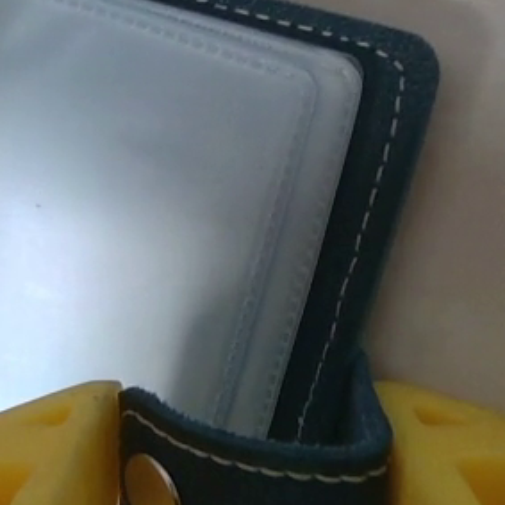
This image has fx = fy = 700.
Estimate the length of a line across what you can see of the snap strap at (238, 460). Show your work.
Real size ≈ 3.1 cm
Edge pixels: (122, 460), (389, 460)
Size in pixels = 389 - 122 = 267 px
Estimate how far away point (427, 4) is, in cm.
8.7
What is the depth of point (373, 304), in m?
0.092
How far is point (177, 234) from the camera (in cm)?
10.0
